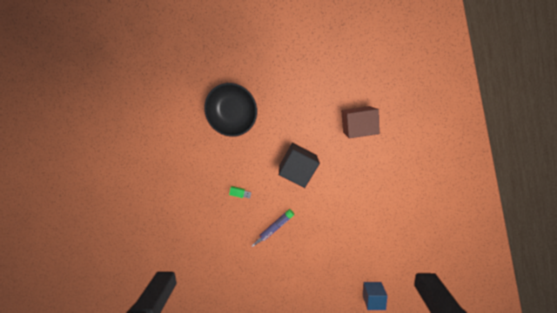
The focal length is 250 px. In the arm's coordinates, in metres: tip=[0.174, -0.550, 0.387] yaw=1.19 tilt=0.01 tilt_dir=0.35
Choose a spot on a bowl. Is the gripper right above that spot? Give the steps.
Bowl: pixel (231, 109)
Spot straight below the gripper: (288, 129)
Error right in the picture ~ -0.090 m
Error up in the picture ~ 0.034 m
Picture right, in the arm's axes = (cos(yaw), sin(yaw)) = (cos(1.19), sin(1.19)) = (0.372, 0.928)
Picture up, in the arm's axes = (-sin(yaw), cos(yaw)) = (-0.928, 0.372)
Move = error right * picture right + error up * picture up = -0.090 * (0.372, 0.928) + 0.034 * (-0.928, 0.372) = (-0.065, -0.071) m
New position = tip + move = (0.174, -0.550) + (-0.065, -0.071) = (0.109, -0.621) m
Length of the move = sqrt((-0.065)**2 + (-0.071)**2) = 0.096 m
Lined up (within 0.02 m)? 0.096 >= 0.02, so no
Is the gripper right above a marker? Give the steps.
Marker: pixel (274, 226)
Spot straight below the gripper: (288, 129)
Error right in the picture ~ -0.028 m
Error up in the picture ~ -0.170 m
Picture right, in the arm's axes = (cos(yaw), sin(yaw)) = (cos(1.19), sin(1.19)) = (0.372, 0.928)
Picture up, in the arm's axes = (-sin(yaw), cos(yaw)) = (-0.928, 0.372)
Move = error right * picture right + error up * picture up = -0.028 * (0.372, 0.928) + (-0.170) * (-0.928, 0.372) = (0.147, -0.089) m
New position = tip + move = (0.174, -0.550) + (0.147, -0.089) = (0.321, -0.639) m
Length of the move = sqrt(0.147**2 + (-0.089)**2) = 0.172 m
Lined up (within 0.02 m)? 0.172 >= 0.02, so no
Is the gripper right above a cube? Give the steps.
Cube: pixel (298, 165)
Spot straight below the gripper: (288, 129)
Error right in the picture ~ 0.014 m
Error up in the picture ~ -0.045 m
Picture right, in the arm's axes = (cos(yaw), sin(yaw)) = (cos(1.19), sin(1.19)) = (0.372, 0.928)
Picture up, in the arm's axes = (-sin(yaw), cos(yaw)) = (-0.928, 0.372)
Move = error right * picture right + error up * picture up = 0.014 * (0.372, 0.928) + (-0.045) * (-0.928, 0.372) = (0.047, -0.004) m
New position = tip + move = (0.174, -0.550) + (0.047, -0.004) = (0.221, -0.554) m
Length of the move = sqrt(0.047**2 + (-0.004)**2) = 0.047 m
Lined up (within 0.02 m)? 0.047 >= 0.02, so no
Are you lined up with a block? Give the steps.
Block: pixel (360, 122)
Spot straight below the gripper: (288, 129)
Error right in the picture ~ 0.102 m
Error up in the picture ~ 0.017 m
Picture right, in the arm's axes = (cos(yaw), sin(yaw)) = (cos(1.19), sin(1.19)) = (0.372, 0.928)
Picture up, in the arm's axes = (-sin(yaw), cos(yaw)) = (-0.928, 0.372)
Move = error right * picture right + error up * picture up = 0.102 * (0.372, 0.928) + 0.017 * (-0.928, 0.372) = (0.022, 0.101) m
New position = tip + move = (0.174, -0.550) + (0.022, 0.101) = (0.196, -0.449) m
Length of the move = sqrt(0.022**2 + 0.101**2) = 0.103 m
Lined up (within 0.02 m)? 0.103 >= 0.02, so no
